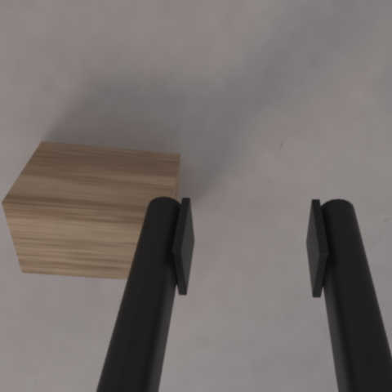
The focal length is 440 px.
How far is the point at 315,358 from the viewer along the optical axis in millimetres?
231

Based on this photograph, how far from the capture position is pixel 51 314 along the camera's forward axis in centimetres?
21.9

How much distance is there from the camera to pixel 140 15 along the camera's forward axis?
0.127 meters

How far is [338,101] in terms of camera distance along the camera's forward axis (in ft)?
0.452

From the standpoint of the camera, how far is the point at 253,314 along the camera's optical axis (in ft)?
0.689

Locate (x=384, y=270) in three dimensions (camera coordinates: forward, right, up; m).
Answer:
(0.185, 0.082, -0.032)

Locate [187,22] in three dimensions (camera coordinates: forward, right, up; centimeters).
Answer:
(12.7, -0.2, 5.0)

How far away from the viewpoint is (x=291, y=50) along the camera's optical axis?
0.422ft

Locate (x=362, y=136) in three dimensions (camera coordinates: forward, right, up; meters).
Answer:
(0.145, 0.057, 0.020)

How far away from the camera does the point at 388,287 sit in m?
0.192

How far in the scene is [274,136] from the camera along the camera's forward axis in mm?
148

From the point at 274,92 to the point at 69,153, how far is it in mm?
70

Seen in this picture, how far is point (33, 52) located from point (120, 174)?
44mm

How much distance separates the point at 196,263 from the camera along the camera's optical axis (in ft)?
0.622
